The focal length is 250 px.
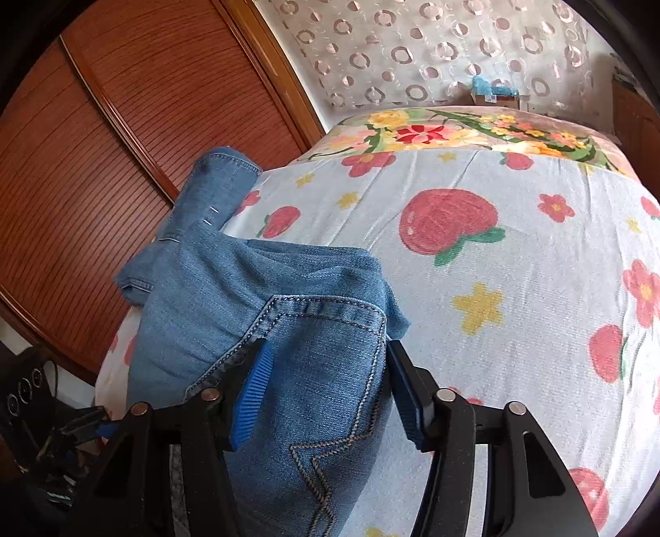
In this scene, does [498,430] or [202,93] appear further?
[202,93]

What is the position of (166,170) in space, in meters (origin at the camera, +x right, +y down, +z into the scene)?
(-0.550, -0.374, 0.690)

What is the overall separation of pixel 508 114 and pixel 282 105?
1068 millimetres

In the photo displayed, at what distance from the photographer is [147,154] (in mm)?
617

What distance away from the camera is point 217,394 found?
7.5 cm

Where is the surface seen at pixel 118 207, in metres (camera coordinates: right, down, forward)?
(-0.681, -0.236, 0.601)

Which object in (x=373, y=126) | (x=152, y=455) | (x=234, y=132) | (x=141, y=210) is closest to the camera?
(x=152, y=455)

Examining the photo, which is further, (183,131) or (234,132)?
(234,132)

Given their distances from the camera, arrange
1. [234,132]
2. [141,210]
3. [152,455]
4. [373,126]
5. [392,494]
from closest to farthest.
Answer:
[152,455] < [392,494] < [141,210] < [234,132] < [373,126]

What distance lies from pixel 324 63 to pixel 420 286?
2.080 m

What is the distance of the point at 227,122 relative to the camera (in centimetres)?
82.4

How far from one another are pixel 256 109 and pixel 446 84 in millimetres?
1294

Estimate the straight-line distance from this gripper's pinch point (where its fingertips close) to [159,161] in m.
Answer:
0.893

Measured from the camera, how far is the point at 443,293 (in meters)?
0.192

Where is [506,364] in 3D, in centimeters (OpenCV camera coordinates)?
(12.2, 5.7, 13.9)

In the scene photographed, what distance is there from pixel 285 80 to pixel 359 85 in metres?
0.568

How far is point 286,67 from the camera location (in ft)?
4.757

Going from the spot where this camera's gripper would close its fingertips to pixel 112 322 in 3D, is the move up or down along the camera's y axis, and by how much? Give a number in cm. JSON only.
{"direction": "down", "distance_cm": 10.4}

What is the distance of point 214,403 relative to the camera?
71mm

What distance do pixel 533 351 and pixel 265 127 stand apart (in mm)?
1191

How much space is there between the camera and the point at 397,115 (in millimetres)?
1078

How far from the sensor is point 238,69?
774 millimetres

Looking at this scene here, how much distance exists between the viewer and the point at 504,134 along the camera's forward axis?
708mm

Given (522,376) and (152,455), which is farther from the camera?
(522,376)

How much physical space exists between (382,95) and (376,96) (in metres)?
0.052

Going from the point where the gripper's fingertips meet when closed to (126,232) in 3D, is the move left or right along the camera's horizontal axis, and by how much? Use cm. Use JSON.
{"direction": "left", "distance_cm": 66.6}

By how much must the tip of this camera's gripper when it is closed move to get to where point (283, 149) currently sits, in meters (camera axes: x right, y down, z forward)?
(-0.213, -0.648, 0.948)
